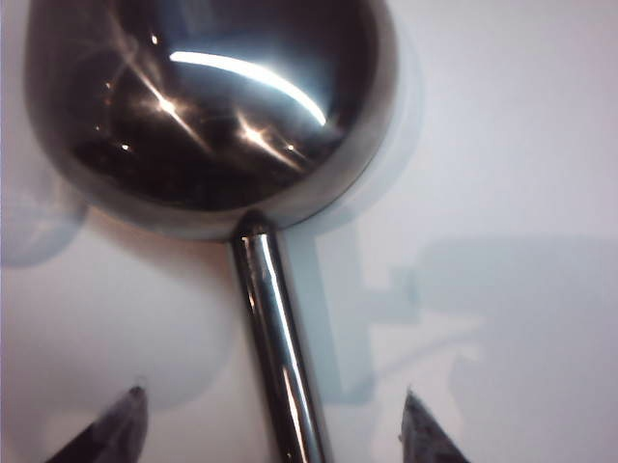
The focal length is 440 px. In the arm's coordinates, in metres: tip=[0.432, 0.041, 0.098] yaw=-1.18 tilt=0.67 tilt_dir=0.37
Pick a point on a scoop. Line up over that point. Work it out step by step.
Scoop: at (215, 120)
Spot straight below the gripper: (284, 366)
Gap right in the picture ≈ -0.019 m
Gap up in the picture ≈ 0.067 m
Picture right, in the arm's axes = (cos(yaw), sin(yaw)) = (cos(-1.18), sin(-1.18)) = (0.381, -0.925)
Picture up, in the arm's axes = (-sin(yaw), cos(yaw)) = (0.925, 0.381)
Move = gap right * picture right + gap up * picture up = -0.019 * (0.381, -0.925) + 0.067 * (0.925, 0.381) = (0.055, 0.043) m
Goal = tip + move = (0.432, 0.041) + (0.055, 0.043) = (0.487, 0.084) m
Length of the move = sqrt(0.055^2 + 0.043^2) = 0.070 m
Lined up before moving (within 0.02 m)? 0.070 >= 0.02, so no
